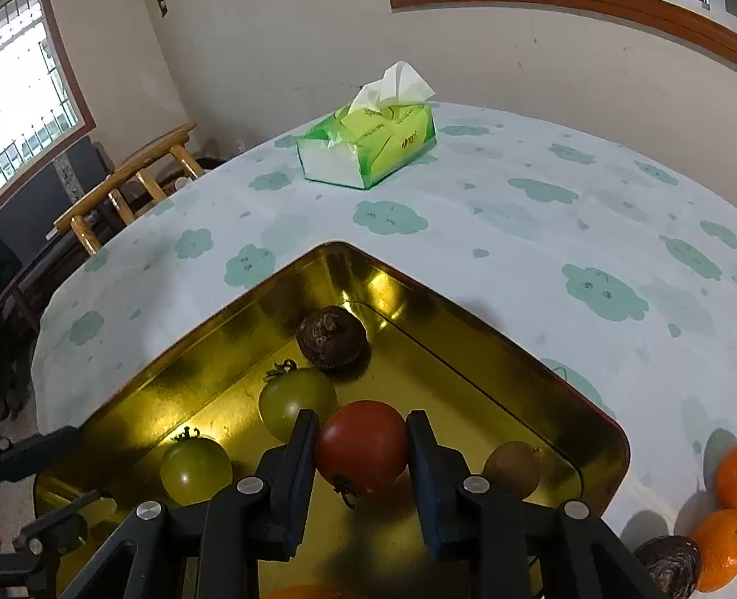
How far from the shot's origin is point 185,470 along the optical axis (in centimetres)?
11.9

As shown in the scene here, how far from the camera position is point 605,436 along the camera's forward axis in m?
0.090

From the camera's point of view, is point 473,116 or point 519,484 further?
point 473,116

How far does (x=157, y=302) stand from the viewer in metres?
0.263

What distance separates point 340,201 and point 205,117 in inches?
87.73

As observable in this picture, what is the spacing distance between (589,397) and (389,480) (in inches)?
4.62

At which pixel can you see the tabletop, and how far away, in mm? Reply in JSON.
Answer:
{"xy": [529, 244], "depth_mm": 230}

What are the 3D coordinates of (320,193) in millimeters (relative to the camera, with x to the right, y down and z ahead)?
(-48, -109, 335)

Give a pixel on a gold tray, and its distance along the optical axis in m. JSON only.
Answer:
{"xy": [229, 311], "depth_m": 0.162}

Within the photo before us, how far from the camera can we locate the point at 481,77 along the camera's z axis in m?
0.632

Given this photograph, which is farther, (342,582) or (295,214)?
(295,214)

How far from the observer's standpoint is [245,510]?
0.208 ft

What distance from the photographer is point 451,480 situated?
7.7 centimetres

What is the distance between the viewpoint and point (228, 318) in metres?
0.163

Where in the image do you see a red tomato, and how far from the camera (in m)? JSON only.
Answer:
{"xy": [363, 446], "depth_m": 0.095}

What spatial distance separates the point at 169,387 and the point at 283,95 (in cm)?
138.9

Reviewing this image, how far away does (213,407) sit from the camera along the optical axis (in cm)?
17.6

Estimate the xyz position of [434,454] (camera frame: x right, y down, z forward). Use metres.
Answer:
(0.019, 0.043, 0.087)

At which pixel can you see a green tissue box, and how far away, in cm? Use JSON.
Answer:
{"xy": [368, 144], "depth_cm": 30.0}

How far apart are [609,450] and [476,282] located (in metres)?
0.139

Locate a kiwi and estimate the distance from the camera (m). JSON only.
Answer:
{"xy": [512, 468], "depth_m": 0.111}

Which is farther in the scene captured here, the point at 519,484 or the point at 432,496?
the point at 519,484
